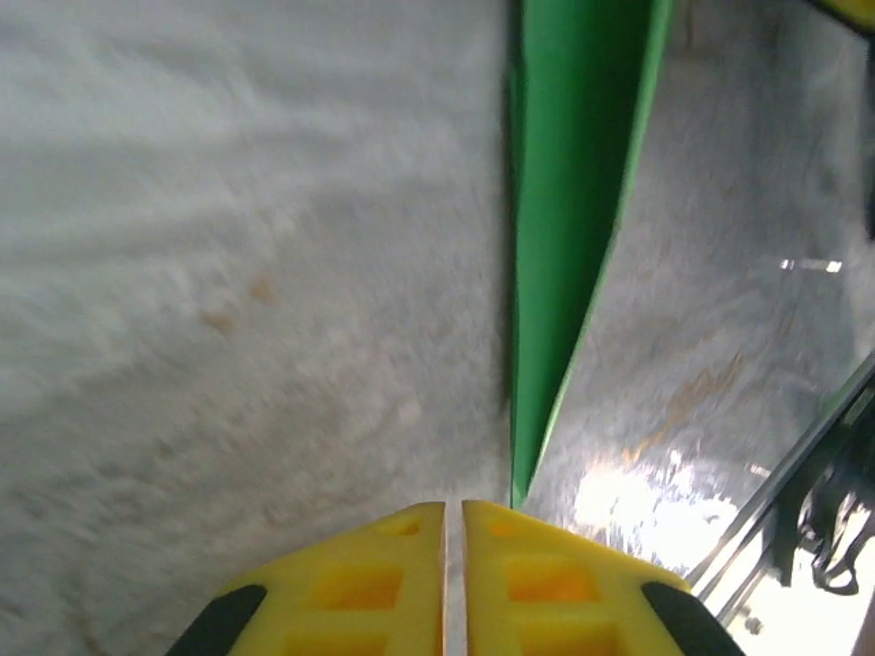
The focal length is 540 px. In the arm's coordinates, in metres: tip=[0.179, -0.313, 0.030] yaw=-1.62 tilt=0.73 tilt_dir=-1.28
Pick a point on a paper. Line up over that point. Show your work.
Paper: pixel (574, 205)
Where the gripper would land: (392, 489)
Offset right in the image: about 0.045 m
Offset up in the image: about 0.054 m
Image right, in the arm's axes = (cos(yaw), sin(yaw)) = (cos(-1.62), sin(-1.62)) = (-0.049, -0.999)
Image up, in the arm's axes = (-sin(yaw), cos(yaw)) = (0.999, -0.049)
Move = offset right * image right + offset up * image up = 0.045 * (-0.049, -0.999) + 0.054 * (0.999, -0.049) = (0.052, -0.048) m
Goal = tip + move = (0.179, -0.313) + (0.052, -0.048) = (0.231, -0.361) m
Distance to move = sqrt(0.052^2 + (-0.048)^2) = 0.071 m
Lined up to begin with (within 0.02 m)? 0.071 >= 0.02, so no
